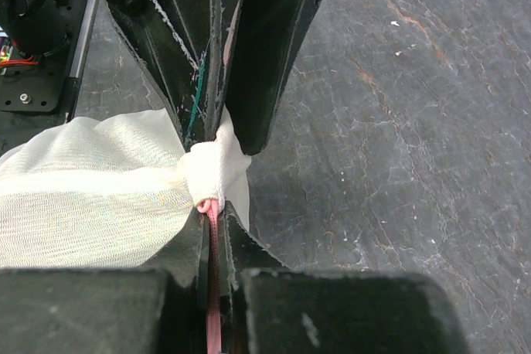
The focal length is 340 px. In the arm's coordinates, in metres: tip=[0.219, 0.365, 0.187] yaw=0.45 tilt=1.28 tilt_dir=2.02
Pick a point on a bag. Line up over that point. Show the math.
Bag: pixel (82, 201)
Spot straight below the gripper: (215, 207)
Gap right in the picture ≈ -0.066 m
Gap up in the picture ≈ 0.008 m
Picture right, in the arm's axes = (cos(yaw), sin(yaw)) = (cos(0.45), sin(0.45)) = (0.900, 0.435)
Picture up, in the arm's axes = (-sin(yaw), cos(yaw)) = (-0.435, 0.900)
Move = gap right × picture right + gap up × picture up = -0.066 × (0.900, 0.435) + 0.008 × (-0.435, 0.900) = (-0.063, -0.022) m
Goal = tip + move = (0.219, 0.365) + (-0.063, -0.022) = (0.156, 0.343) m
Distance to move = √((-0.063)² + (-0.022)²) = 0.067 m
Lined up already (within 0.02 m)? 0.067 ≥ 0.02, so no
